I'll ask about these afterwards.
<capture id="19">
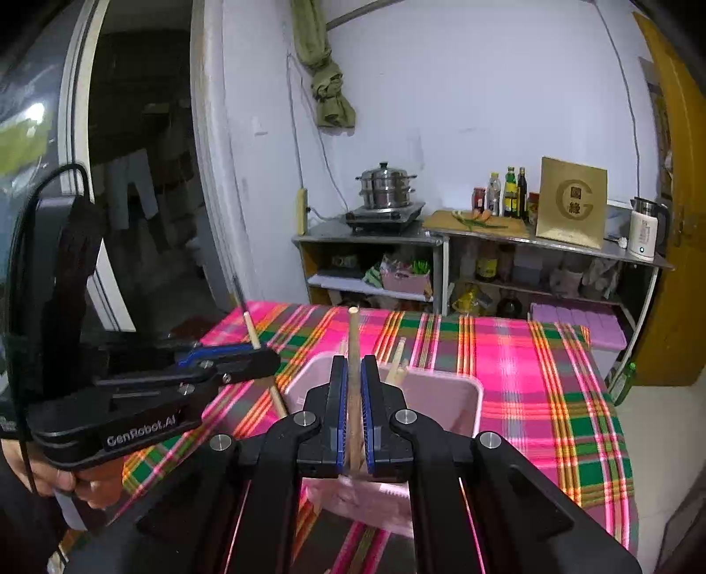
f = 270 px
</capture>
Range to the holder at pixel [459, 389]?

From where the picture was taken, the holder at pixel [459, 389] is about 19.6 centimeters away.

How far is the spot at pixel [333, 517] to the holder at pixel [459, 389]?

The spot at pixel [333, 517] and the holder at pixel [459, 389] are 18.4 centimeters apart.

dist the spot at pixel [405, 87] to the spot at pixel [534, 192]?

The distance of the spot at pixel [405, 87] from the spot at pixel [534, 192] is about 88.8 centimeters.

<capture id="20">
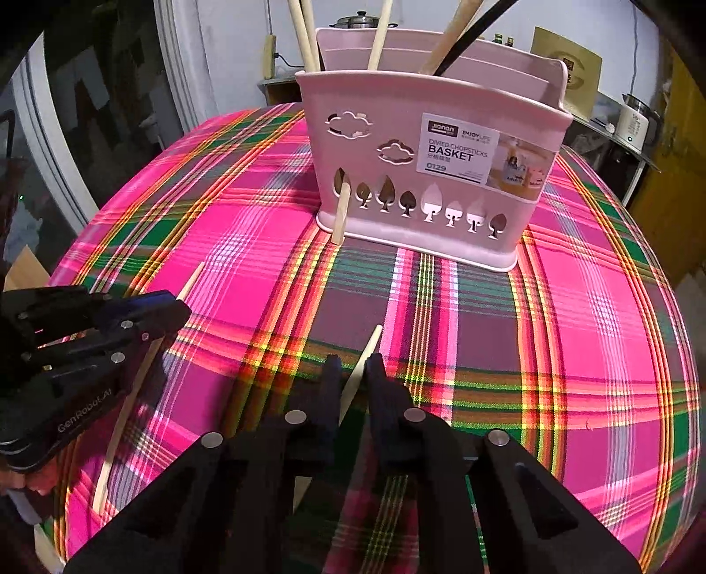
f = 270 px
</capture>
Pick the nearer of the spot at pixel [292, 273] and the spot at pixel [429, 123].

Checking the spot at pixel [292, 273] against the spot at pixel [429, 123], the one with less depth is the spot at pixel [429, 123].

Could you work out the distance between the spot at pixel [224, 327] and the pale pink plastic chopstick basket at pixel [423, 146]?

The spot at pixel [224, 327] and the pale pink plastic chopstick basket at pixel [423, 146] are 14.6 centimeters apart.

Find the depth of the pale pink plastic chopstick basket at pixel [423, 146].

The image puts the pale pink plastic chopstick basket at pixel [423, 146] at a depth of 11.9 centimeters.

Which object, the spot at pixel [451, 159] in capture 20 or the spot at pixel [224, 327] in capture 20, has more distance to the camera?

In terms of distance to the camera, between the spot at pixel [451, 159] in capture 20 and the spot at pixel [224, 327] in capture 20 the larger belongs to the spot at pixel [224, 327] in capture 20.

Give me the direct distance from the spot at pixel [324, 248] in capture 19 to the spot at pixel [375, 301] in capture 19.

From the spot at pixel [324, 248] in capture 19 to the spot at pixel [375, 301] in capture 19 it is 42.1 centimeters.

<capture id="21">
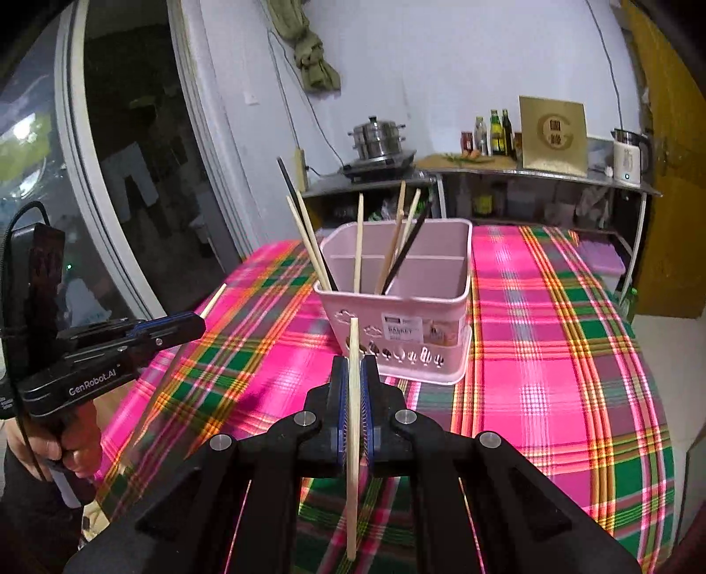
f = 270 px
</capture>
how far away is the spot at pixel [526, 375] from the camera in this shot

Relative to the camera, the spot at pixel [526, 375] sits at a depth of 23.4 centimeters.

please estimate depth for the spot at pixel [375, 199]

The depth of the spot at pixel [375, 199] is 135.0 centimeters.

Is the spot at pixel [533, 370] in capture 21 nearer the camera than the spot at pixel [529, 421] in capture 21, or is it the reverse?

Between the spot at pixel [533, 370] in capture 21 and the spot at pixel [529, 421] in capture 21, the lens is nearest to the spot at pixel [529, 421] in capture 21.

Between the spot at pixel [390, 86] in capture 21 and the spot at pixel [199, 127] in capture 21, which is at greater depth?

Comparing the spot at pixel [390, 86] in capture 21 with the spot at pixel [199, 127] in capture 21, the object at greater depth is the spot at pixel [390, 86] in capture 21.

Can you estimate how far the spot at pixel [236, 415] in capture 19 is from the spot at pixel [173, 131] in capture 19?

Straight-line distance, the spot at pixel [173, 131] in capture 19 to the spot at pixel [236, 415] in capture 19: 301.7 centimeters.

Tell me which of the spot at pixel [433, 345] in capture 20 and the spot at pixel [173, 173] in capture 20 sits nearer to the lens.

Looking at the spot at pixel [433, 345] in capture 20 and the spot at pixel [173, 173] in capture 20, what sits nearer the lens is the spot at pixel [433, 345] in capture 20.

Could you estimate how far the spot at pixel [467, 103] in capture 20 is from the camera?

The image puts the spot at pixel [467, 103] in capture 20 at a depth of 9.1 centimeters.

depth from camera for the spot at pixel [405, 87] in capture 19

The spot at pixel [405, 87] in capture 19 has a depth from the camera of 114.4 centimeters.

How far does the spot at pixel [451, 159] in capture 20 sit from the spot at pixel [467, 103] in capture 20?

The segment joining the spot at pixel [467, 103] in capture 20 and the spot at pixel [451, 159] in capture 20 has a length of 3.3 centimeters.

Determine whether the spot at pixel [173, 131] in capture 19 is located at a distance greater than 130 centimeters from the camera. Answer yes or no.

yes

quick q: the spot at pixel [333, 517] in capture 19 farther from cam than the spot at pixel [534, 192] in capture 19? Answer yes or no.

no

